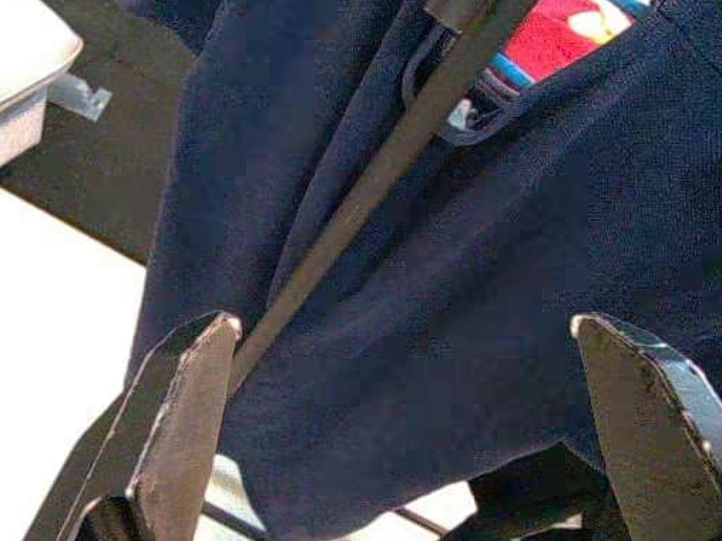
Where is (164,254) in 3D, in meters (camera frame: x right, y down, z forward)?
(-0.139, -0.012, 0.411)

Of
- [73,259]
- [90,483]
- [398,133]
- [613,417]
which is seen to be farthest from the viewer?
[73,259]

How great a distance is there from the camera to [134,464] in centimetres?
7.0

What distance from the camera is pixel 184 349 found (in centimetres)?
8.9

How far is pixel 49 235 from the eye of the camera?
2.976ft

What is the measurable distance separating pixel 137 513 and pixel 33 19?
84.0cm

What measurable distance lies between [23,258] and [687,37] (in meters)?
0.923

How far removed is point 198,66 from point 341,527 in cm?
39.4

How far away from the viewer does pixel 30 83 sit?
2.318 feet

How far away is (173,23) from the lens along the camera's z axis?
0.343m

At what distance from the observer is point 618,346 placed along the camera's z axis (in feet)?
0.315

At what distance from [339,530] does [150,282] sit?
271 mm

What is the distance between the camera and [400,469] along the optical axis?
0.424 metres

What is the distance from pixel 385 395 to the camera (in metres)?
0.396

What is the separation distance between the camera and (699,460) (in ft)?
0.238

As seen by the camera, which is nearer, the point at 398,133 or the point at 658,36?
the point at 658,36

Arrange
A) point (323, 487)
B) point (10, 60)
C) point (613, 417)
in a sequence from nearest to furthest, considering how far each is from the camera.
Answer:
point (613, 417) → point (323, 487) → point (10, 60)

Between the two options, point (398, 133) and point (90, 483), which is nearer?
point (90, 483)

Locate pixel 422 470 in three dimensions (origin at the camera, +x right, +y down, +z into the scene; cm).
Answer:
(4.3, 14.0, 41.1)

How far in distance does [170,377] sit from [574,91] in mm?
189

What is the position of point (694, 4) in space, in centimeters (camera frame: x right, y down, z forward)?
(11.0, -8.8, 18.6)

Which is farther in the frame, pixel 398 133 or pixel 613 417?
pixel 398 133

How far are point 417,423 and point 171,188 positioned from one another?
0.224 m
